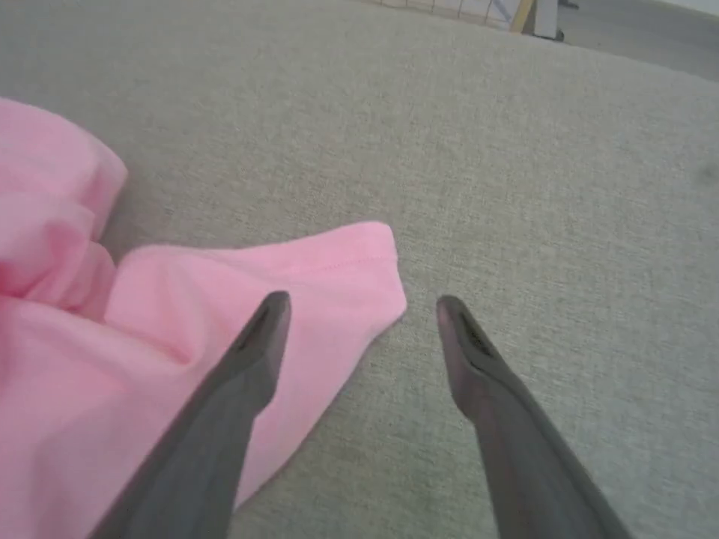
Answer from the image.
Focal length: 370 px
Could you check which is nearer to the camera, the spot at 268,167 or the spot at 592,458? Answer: Comparing the spot at 268,167 with the spot at 592,458, the nearer to the camera is the spot at 592,458.
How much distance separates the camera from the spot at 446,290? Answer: The spot at 446,290 appears at a camera distance of 15.7 centimetres.
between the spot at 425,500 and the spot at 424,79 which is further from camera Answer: In terms of distance to the camera, between the spot at 425,500 and the spot at 424,79 the larger belongs to the spot at 424,79.
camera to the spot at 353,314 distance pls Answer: The depth at the spot at 353,314 is 14.8 centimetres.
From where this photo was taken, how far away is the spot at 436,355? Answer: From where the picture was taken, the spot at 436,355 is about 14.7 centimetres away.
